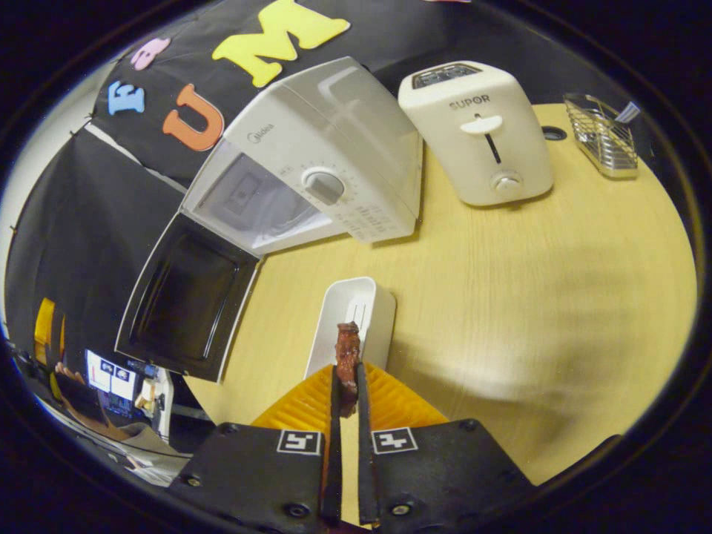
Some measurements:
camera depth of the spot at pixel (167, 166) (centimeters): 72.6
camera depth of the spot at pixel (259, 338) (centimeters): 39.2
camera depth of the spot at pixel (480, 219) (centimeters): 24.7
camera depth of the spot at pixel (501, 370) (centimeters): 15.6
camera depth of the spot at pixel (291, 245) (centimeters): 45.3
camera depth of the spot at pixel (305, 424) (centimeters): 7.2
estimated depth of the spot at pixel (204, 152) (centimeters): 67.8
